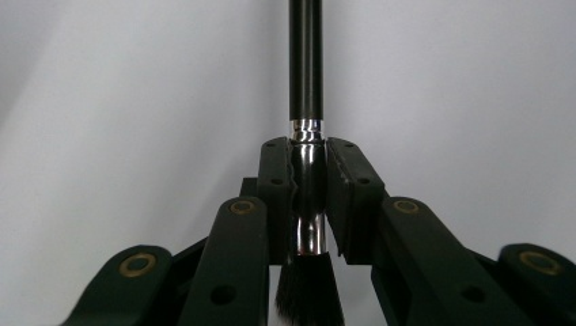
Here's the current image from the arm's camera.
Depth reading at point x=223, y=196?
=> 12.7 centimetres
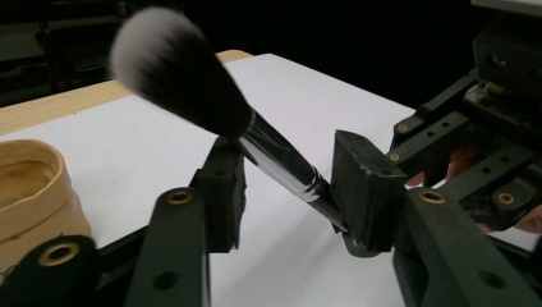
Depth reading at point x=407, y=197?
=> 7.5 centimetres
